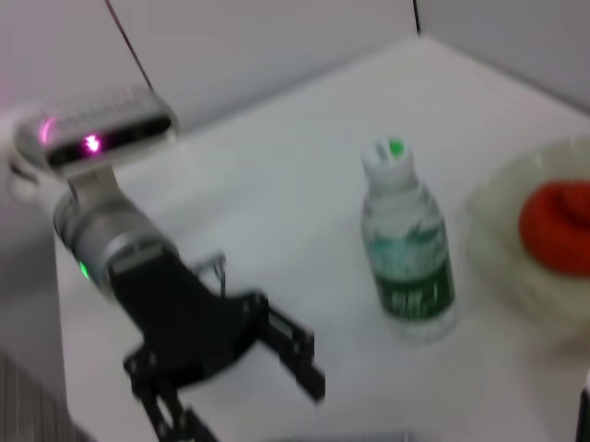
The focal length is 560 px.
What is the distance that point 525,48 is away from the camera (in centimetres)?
66.2

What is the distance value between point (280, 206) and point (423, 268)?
266 mm

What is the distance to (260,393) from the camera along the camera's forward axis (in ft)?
1.49

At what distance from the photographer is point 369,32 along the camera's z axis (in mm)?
846

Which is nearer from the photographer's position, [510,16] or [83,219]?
[83,219]

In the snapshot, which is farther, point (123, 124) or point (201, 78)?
point (201, 78)

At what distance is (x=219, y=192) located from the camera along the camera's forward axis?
0.68m

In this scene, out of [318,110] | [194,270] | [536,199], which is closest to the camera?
[536,199]

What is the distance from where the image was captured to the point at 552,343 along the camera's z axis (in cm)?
42.2

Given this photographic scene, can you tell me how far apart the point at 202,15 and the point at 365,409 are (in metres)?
0.56

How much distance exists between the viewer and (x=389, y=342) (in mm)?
460

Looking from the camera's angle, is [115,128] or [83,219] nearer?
[115,128]

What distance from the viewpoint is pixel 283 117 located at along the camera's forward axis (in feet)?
2.57

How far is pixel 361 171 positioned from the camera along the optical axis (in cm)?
64.1

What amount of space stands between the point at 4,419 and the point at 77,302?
959mm

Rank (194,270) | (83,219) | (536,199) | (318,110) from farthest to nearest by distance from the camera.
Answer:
(318,110)
(194,270)
(536,199)
(83,219)

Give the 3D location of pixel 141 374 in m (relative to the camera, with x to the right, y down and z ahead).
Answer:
(-0.085, 0.081, 0.300)

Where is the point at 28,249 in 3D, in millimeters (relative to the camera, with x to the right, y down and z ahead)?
(-400, 39, 825)

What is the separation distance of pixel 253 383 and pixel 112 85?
48.3 centimetres

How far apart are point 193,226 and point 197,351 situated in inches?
13.98

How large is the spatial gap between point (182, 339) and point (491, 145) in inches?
17.14

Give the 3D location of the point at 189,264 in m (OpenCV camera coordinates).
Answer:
(-0.119, 0.045, 0.596)

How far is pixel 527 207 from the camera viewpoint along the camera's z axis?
0.47 m
